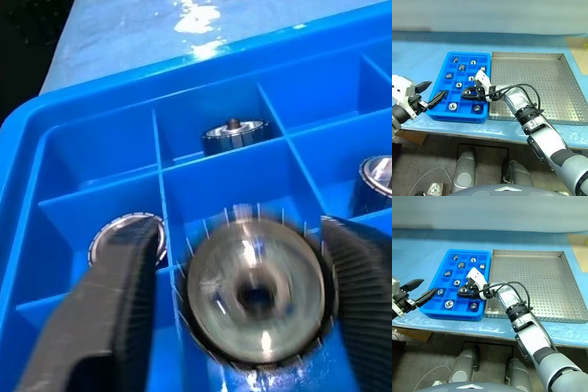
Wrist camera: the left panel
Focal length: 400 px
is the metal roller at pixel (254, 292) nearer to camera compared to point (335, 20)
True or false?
true

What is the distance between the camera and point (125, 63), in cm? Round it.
roughly 35 cm

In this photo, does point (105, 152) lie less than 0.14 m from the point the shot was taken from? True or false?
false

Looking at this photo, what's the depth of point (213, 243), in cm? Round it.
roughly 10 cm

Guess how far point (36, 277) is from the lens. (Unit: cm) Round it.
roughly 15 cm

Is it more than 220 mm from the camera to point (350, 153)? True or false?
false

